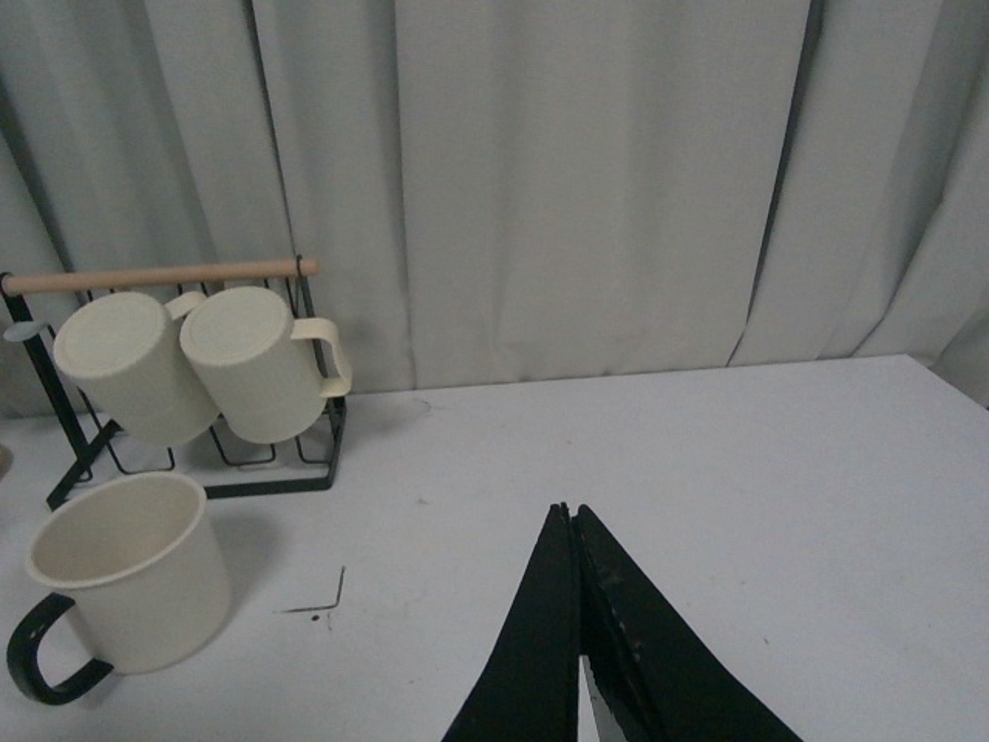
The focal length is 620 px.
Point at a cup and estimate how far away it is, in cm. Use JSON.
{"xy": [118, 583], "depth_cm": 31.7}
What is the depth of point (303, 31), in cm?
42.5
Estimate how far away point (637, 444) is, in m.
0.555
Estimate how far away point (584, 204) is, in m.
0.523
